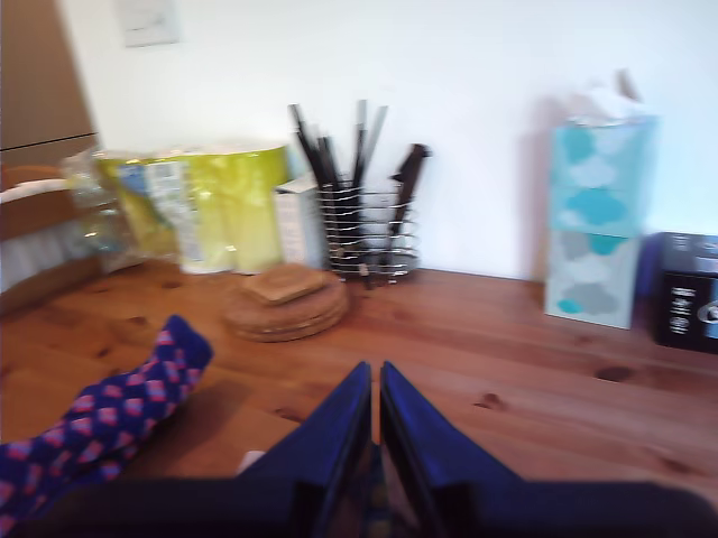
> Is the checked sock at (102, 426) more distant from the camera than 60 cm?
No
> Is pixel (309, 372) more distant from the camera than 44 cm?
Yes
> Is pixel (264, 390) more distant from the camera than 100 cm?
No
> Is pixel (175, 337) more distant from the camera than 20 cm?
Yes
